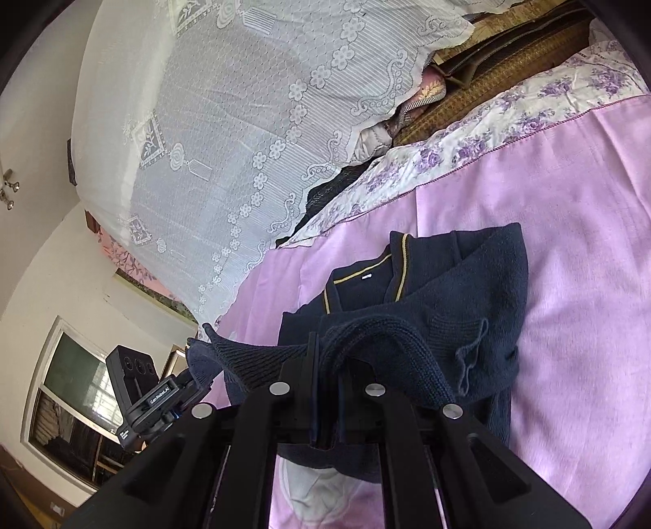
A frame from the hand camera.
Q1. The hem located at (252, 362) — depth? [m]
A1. 0.116 m.

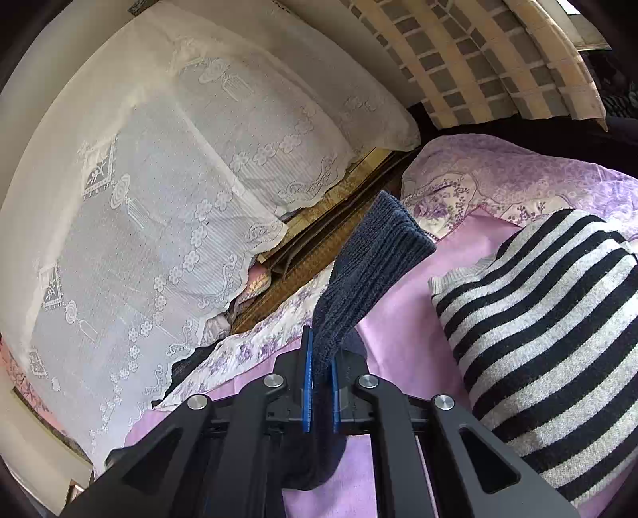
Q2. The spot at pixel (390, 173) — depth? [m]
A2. 0.551 m.

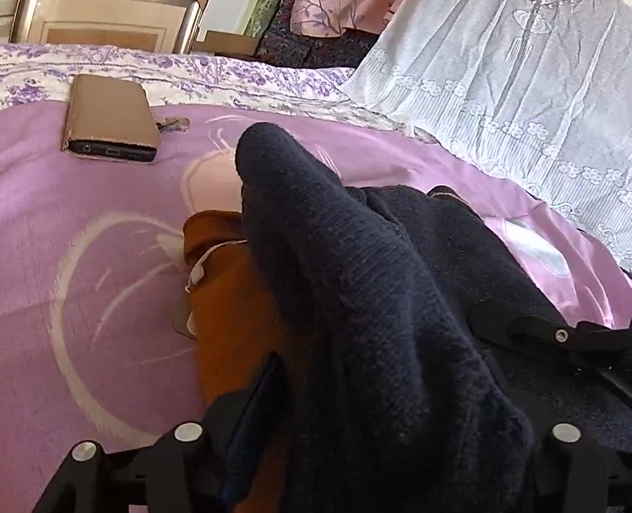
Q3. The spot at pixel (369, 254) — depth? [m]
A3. 0.095 m.

